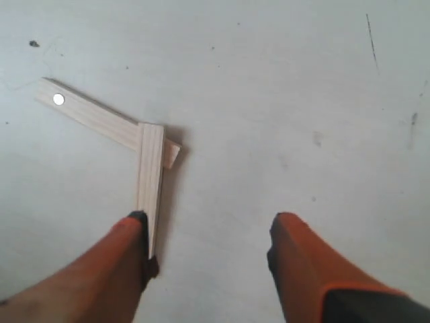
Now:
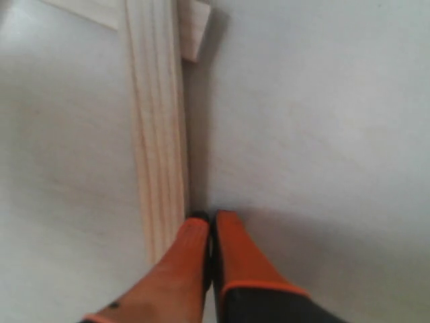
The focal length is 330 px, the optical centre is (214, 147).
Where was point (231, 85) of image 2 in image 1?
[190, 187]
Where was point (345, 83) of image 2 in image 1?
[242, 188]
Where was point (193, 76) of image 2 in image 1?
[171, 182]
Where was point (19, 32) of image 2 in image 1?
[81, 158]
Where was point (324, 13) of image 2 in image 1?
[230, 158]
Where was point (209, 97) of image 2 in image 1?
[179, 193]
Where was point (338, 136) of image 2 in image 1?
[241, 213]
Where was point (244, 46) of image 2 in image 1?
[196, 169]
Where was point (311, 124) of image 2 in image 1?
[228, 207]
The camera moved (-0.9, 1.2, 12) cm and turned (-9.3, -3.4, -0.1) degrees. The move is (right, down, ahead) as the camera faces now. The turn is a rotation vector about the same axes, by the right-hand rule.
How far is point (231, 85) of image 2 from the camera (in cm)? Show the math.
In image 1: (190, 187)
Lens distortion: small
With the camera's turn undone = (190, 187) rotated by (9.3, 3.4, 0.1) degrees = (210, 133)
Disparity in y = 133 - 85 = 48 px
Pixels from centre = 133 - 147 = -14 px
Depth = (focal length · move down - pixels from centre · move ahead) / disparity = (330 · 1.2 - (-14) · 12) / 48 = (396 - (-168)) / 48 = 564 / 48 = 11.8 cm
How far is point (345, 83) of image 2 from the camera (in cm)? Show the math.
In image 1: (242, 188)
Lens distortion: small
With the camera's turn undone = (242, 188) rotated by (9.3, 3.4, 0.1) degrees = (262, 134)
Disparity in x = 262 - 345 = -83 px
Pixels from centre = 262 - 214 = 48 px
Depth = (focal length · move right - pixels from centre · move ahead) / disparity = (330 · (-0.9) - 48 · 12) / (-83) = (-297 - 576) / (-83) = -873 / (-83) = 10.5 cm
